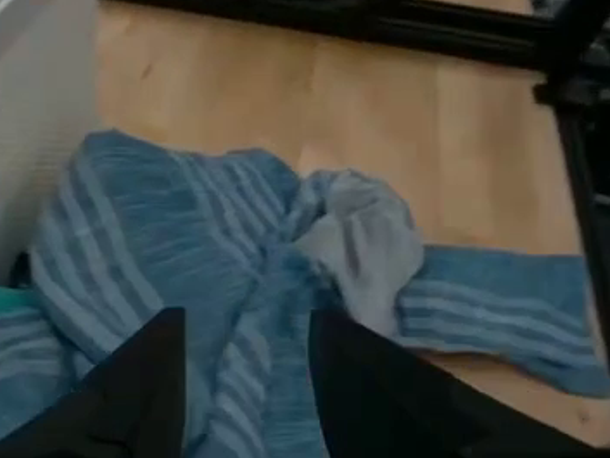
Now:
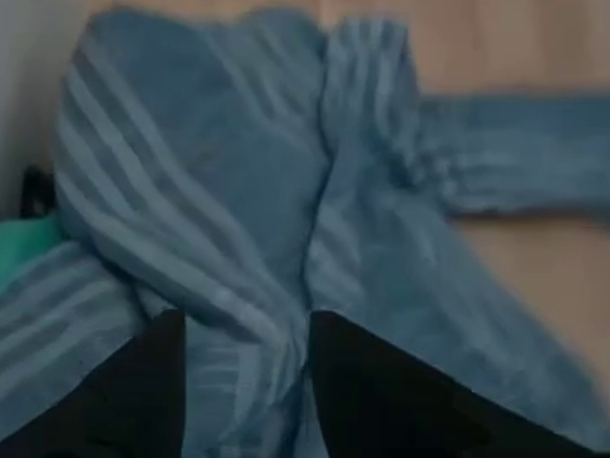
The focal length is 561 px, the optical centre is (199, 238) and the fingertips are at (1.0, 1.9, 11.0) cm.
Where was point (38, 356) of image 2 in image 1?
out of view
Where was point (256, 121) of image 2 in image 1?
[210, 236]
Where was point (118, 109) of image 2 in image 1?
[91, 209]
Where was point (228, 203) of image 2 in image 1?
[166, 298]
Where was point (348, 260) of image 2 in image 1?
[257, 364]
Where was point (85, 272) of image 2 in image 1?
[33, 330]
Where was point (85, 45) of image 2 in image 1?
[76, 157]
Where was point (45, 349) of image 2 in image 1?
out of view
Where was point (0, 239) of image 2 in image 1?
out of view
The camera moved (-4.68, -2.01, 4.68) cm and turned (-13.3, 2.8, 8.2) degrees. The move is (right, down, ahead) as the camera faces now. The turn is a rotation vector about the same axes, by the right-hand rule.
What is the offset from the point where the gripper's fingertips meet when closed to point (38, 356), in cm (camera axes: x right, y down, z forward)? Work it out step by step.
Same point in image 1: out of view, so can't triangulate
Estimated depth ≈ 18.6 cm
Right of the camera = (x − centre x) × depth ÷ focal length = (38 − 199) × 18.6 ÷ 561 = -5.3 cm
Down from the camera = (y − centre y) × depth ÷ focal length = (356 − 238) × 18.6 ÷ 561 = 3.9 cm
From the fingertips = (right, down, depth) − fingertips = (-5.3, 3.9, 18.6) − (1.0, 1.9, 11.0) = (-6.3, 2.0, 7.6) cm
Is that point where the fingertips would close? no
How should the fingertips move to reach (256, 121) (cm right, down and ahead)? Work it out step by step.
Same point in image 1: (210, 236)
Lens distortion: small
Corrected for the turn = (210, 236) rotated by (13.3, -2.8, -8.2) degrees = (173, 104)
Shift in x = 173 − 256 = -83 px
Pixels from centre = 173 − 199 = -26 px
Depth = (focal length × move right − pixels from centre × move ahead) ÷ shift = (561 × (-4.68) − (-26) × 4.68) ÷ (-83) = (-2625.48 − (-121.68)) ÷ (-83) = -2503.8 ÷ (-83) = 30.2 cm
Right of the camera = (x − centre x) × depth ÷ focal length = (256 − 199) × 30.2 ÷ 561 = 3.1 cm
Down from the camera = (y − centre y) × depth ÷ focal length = (121 − 238) × 30.2 ÷ 561 = -6.3 cm
From the fingertips = (right, down, depth) − fingertips = (3.1, -6.3, 30.2) − (1.0, 1.9, 11.0) = (2.1, -8.2, 19.2) cm
Is that point where the fingertips would close? no
